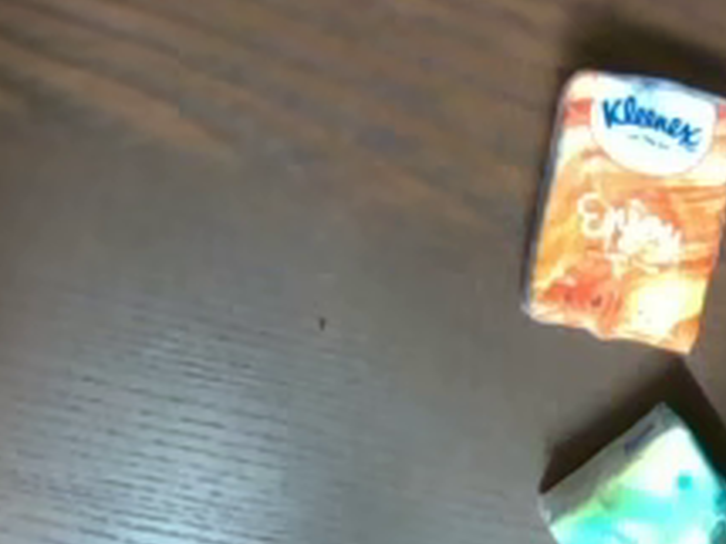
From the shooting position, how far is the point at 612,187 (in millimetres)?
305

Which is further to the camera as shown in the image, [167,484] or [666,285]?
[167,484]

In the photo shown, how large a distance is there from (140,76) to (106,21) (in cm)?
1.7

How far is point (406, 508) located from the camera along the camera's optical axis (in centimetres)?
35.0

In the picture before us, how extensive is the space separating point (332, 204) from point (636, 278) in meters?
0.094

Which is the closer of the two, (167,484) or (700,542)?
(700,542)

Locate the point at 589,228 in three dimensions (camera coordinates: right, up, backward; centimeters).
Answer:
(6.4, 1.3, -30.8)

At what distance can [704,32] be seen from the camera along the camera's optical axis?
0.330 m

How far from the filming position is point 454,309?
1.125 ft

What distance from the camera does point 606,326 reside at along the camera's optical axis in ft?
1.030

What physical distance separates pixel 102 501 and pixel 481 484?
114mm

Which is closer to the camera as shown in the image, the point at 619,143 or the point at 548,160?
the point at 619,143

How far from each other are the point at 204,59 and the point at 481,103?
80mm

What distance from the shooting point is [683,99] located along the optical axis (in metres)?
0.304

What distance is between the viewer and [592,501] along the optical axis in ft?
1.044

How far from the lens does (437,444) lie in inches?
13.69

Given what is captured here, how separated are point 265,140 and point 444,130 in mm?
52

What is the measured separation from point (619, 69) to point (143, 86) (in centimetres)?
13.8

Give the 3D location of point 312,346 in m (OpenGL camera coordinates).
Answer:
(-0.014, -0.023, -0.345)

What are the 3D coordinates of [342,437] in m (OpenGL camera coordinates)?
(-0.005, -0.051, -0.348)

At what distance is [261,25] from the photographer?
0.335 m
